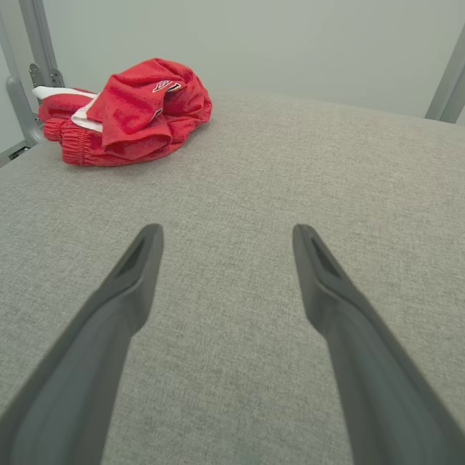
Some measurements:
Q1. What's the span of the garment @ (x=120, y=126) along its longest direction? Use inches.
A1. 6.4 inches

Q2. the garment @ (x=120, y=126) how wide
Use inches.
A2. 3.1 inches

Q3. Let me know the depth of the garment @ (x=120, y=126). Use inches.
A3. 10.4 inches

